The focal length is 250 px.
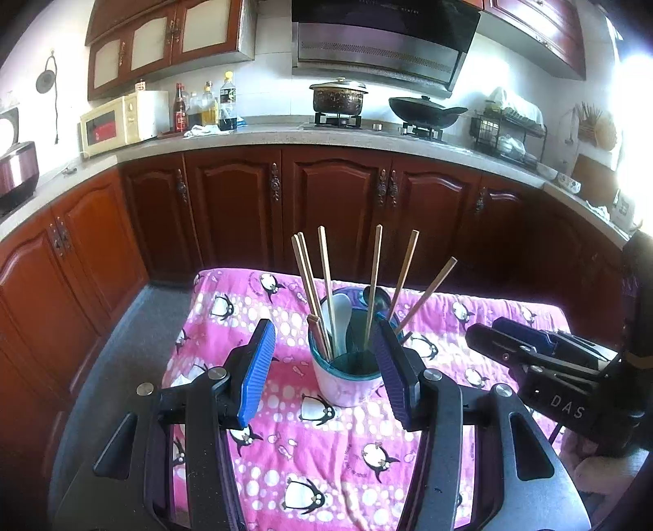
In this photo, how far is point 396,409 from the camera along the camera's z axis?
7.9 cm

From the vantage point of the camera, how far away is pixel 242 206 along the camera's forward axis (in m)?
0.96

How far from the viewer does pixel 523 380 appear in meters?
0.09

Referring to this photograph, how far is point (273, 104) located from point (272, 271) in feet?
3.03

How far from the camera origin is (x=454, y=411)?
61 mm

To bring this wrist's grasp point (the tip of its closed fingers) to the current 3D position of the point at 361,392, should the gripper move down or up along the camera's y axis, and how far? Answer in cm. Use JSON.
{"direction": "down", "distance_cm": 12.4}

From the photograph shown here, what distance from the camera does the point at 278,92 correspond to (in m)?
1.13

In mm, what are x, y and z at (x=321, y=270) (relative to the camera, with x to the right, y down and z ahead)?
(-7, 15, 1141)

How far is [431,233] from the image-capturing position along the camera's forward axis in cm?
100.5

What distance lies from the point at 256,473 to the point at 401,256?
39.33 inches

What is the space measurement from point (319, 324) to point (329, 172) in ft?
2.32

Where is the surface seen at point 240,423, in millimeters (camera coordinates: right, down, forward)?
(-28, 52, 69)

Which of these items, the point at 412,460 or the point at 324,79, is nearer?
the point at 412,460

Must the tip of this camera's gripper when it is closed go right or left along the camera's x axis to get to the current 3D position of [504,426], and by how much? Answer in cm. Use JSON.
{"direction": "right", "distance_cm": 5.6}

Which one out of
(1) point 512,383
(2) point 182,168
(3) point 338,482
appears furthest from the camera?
(2) point 182,168

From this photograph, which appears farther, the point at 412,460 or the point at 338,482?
the point at 412,460

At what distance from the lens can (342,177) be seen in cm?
88.4

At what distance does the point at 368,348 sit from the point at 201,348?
27.9 cm

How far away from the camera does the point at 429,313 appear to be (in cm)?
44.7

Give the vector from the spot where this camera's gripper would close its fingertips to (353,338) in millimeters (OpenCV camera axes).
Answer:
(43, 63, 208)

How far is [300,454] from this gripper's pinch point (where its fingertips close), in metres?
0.26

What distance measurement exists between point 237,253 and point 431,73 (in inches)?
54.47

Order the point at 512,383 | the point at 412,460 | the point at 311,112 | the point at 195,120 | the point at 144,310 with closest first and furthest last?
the point at 412,460
the point at 512,383
the point at 195,120
the point at 144,310
the point at 311,112

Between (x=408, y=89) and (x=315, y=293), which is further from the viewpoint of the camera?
(x=408, y=89)

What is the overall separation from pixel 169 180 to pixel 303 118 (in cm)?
76.7

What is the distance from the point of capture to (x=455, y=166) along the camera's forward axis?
0.83 metres

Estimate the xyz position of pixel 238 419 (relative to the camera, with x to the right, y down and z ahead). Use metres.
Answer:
(-0.028, 0.050, 0.069)
